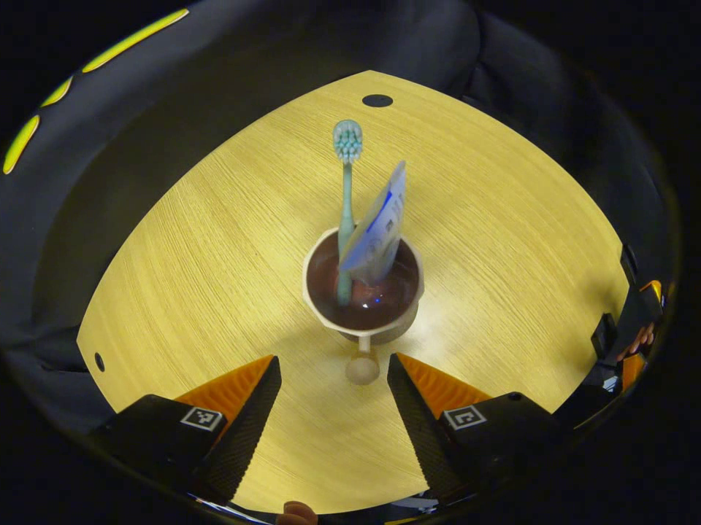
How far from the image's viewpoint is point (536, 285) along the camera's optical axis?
27.5 centimetres

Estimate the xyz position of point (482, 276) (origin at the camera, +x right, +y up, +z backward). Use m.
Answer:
(0.183, -0.021, -0.287)

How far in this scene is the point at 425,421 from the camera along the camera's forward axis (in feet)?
0.234

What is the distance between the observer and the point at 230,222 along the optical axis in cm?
34.1

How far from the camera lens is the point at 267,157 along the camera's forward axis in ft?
1.216

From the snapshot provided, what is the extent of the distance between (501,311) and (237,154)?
21.65 inches

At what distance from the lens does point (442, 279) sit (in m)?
0.291

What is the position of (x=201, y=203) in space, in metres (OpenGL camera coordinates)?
(-0.275, 0.127, -0.358)

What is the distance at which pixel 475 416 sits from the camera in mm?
61

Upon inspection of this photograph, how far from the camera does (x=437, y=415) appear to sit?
0.229 ft

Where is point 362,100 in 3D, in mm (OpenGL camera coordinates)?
(33, 408, -401)

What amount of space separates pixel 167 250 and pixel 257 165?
248mm

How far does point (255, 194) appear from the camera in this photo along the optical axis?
351mm

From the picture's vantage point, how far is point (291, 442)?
25.1cm

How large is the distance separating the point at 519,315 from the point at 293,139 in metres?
0.509

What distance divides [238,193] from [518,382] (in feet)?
1.895
